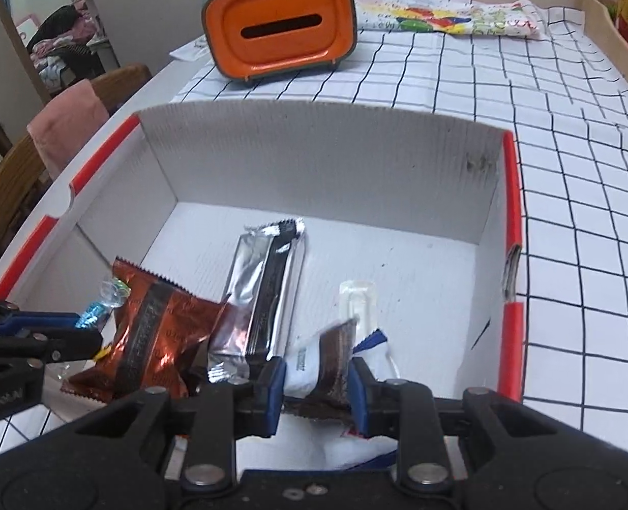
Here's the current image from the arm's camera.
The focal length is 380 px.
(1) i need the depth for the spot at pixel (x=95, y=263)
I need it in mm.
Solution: Maybe 259 millimeters.
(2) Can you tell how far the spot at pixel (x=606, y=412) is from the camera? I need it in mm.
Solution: Close to 181 millimeters.
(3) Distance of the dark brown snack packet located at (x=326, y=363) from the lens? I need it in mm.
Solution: Maybe 130 millimeters.
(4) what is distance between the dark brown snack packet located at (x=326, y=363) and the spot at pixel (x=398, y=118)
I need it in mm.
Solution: roughly 157 millimeters
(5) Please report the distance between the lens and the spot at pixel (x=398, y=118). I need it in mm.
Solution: The spot at pixel (x=398, y=118) sits about 217 millimeters away.
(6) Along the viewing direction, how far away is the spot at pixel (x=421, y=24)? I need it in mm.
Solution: Looks like 531 millimeters.
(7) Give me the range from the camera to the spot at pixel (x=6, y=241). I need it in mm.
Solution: 473 millimeters.
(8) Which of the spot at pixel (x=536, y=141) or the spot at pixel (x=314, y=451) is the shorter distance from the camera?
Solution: Should be the spot at pixel (x=314, y=451).
